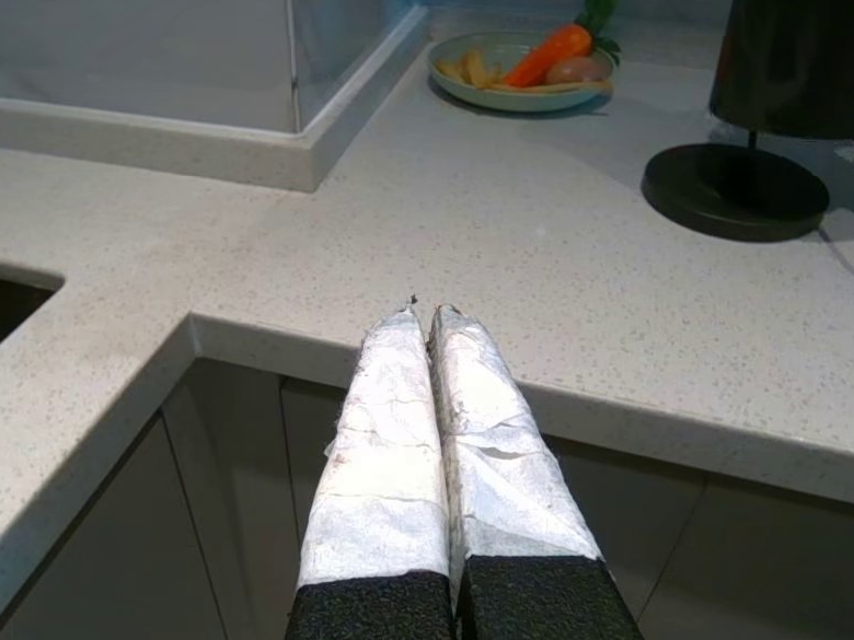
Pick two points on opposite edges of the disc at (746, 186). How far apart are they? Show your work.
Real span ≈ 14.1 cm
Edges: (642, 181), (827, 191)
Span in the image = √((827 − 642)² + (191 − 181)²) = 185 px
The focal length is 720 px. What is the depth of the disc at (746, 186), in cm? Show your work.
Distance from the camera = focal length × real span ÷ span in the image = 720 × 14.1 ÷ 185 = 54.9 cm
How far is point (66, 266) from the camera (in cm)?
52.0
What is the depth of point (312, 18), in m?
0.553
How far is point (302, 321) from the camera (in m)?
0.465
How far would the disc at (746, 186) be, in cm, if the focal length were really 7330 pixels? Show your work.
Distance from the camera = focal length × real span ÷ span in the image = 7330 × 14.1 ÷ 185 = 558.7 cm
